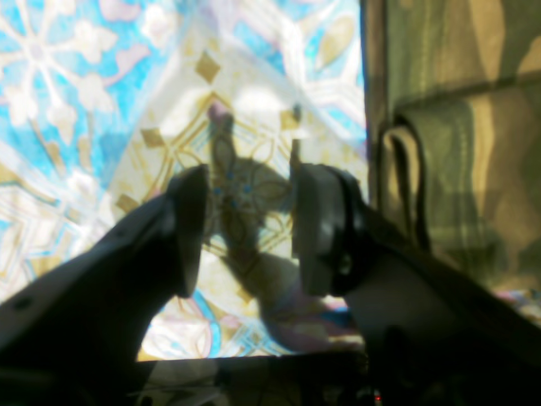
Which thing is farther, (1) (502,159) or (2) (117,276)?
(1) (502,159)

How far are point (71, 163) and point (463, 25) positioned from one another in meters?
0.153

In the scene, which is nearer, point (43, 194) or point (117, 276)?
point (117, 276)

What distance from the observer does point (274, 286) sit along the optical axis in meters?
0.139

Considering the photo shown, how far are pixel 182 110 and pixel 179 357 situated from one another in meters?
0.125

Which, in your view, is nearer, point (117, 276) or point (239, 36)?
point (117, 276)

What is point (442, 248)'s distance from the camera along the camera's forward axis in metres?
0.121

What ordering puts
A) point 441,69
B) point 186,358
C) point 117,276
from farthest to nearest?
point 186,358
point 441,69
point 117,276

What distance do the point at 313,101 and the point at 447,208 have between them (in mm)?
64

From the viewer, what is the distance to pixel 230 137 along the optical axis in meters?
0.117

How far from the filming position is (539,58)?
101mm

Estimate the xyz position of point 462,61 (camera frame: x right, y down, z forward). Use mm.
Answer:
(63, -47, 103)

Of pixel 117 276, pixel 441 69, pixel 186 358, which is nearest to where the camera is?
pixel 117 276

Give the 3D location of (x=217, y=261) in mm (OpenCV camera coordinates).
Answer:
(-24, 26, 137)

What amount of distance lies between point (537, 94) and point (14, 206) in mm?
211

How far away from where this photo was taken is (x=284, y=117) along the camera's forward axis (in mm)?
113

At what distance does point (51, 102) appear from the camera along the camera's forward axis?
0.118 metres

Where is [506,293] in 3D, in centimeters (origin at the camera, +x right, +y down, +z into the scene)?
(9.8, 3.8, 12.9)

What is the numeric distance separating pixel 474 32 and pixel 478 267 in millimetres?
86

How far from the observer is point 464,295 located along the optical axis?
61 millimetres

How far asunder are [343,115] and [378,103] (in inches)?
0.49

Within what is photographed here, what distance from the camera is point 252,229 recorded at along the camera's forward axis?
0.427ft

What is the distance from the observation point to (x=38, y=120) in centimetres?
12.1
